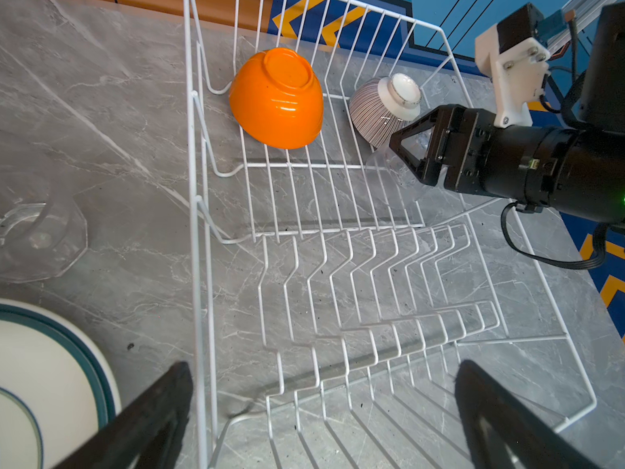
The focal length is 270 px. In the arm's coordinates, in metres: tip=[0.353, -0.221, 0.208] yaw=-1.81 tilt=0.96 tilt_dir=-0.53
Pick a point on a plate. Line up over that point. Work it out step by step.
Plate: pixel (32, 387)
Spot straight below the gripper: (245, 367)
Gap right in the picture ≈ -0.140 m
Gap up in the picture ≈ -0.007 m
Picture right, in the arm's axes = (cos(yaw), sin(yaw)) = (cos(-1.81), sin(-1.81)) = (-0.237, -0.972)
Picture up, in the arm's axes = (-sin(yaw), cos(yaw)) = (0.972, -0.237)
Move = gap right * picture right + gap up * picture up = -0.140 * (-0.237, -0.972) + (-0.007) * (0.972, -0.237) = (0.026, 0.138) m
Target = tip + move = (0.353, -0.221) + (0.026, 0.138) = (0.379, -0.083) m
Length of the move = sqrt(0.026^2 + 0.138^2) = 0.140 m
Lined up to begin with (within 0.02 m)? 0.140 >= 0.02, so no
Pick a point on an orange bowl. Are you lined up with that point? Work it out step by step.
Orange bowl: pixel (275, 98)
Spot straight below the gripper: (245, 367)
Gap right in the picture ≈ -0.007 m (measured in the arm's xy plane; from this camera angle, the point appears right of the landing spot)
Gap up in the picture ≈ 0.238 m
Picture right, in the arm's axes = (cos(yaw), sin(yaw)) = (cos(-1.81), sin(-1.81)) = (-0.237, -0.972)
Picture up, in the arm's axes = (-sin(yaw), cos(yaw)) = (0.972, -0.237)
Move = gap right * picture right + gap up * picture up = -0.007 * (-0.237, -0.972) + 0.238 * (0.972, -0.237) = (0.233, -0.050) m
Target = tip + move = (0.353, -0.221) + (0.233, -0.050) = (0.586, -0.271) m
Length of the move = sqrt(0.233^2 + (-0.050)^2) = 0.238 m
Lined up (within 0.02 m)? 0.238 >= 0.02, so no
